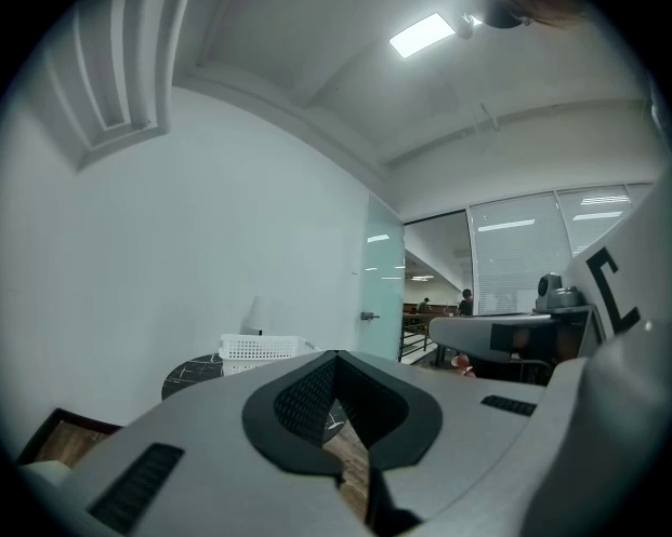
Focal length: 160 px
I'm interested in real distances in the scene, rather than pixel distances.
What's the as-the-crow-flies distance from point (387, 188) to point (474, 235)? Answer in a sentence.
Measured in 3D, the distance from point (387, 188) to point (474, 235) is 159.3 cm.
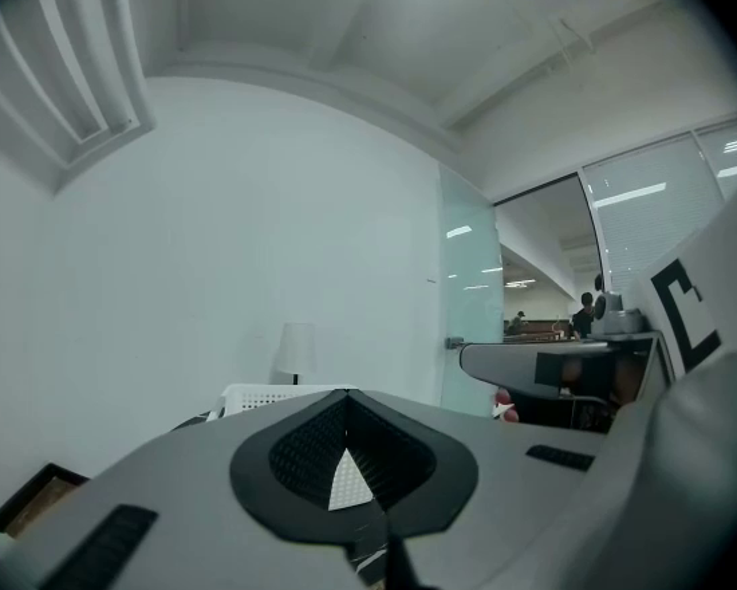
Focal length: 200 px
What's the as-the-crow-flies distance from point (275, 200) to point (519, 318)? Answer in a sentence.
Measured in 3D, the distance from point (275, 200) to point (519, 318) is 222.5 cm.
